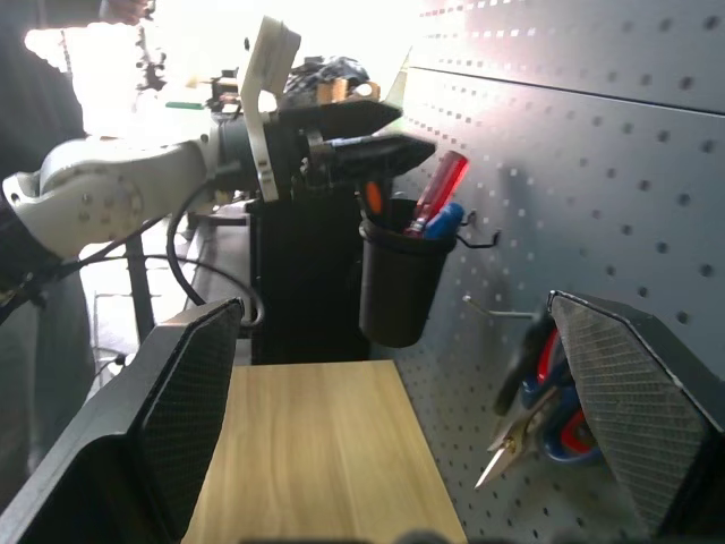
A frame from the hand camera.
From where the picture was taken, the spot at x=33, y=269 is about 279 millimeters away.
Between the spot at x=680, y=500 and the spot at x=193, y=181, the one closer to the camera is the spot at x=680, y=500.
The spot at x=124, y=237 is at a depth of 285 millimeters.
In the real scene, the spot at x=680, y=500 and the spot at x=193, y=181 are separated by 281 millimeters, point to point.
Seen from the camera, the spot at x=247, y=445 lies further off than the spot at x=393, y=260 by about 134 millimeters.
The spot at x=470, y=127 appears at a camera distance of 408 millimeters.
